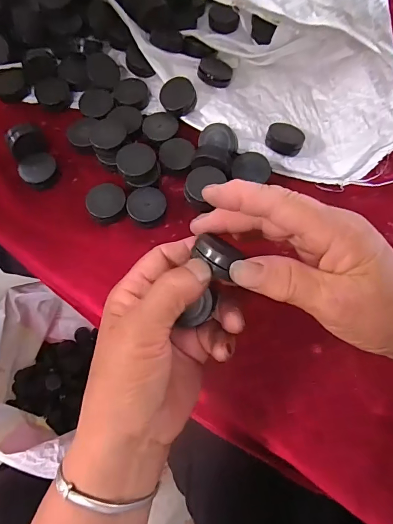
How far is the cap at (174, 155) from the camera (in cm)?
32.4
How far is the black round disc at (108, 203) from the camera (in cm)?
31.2
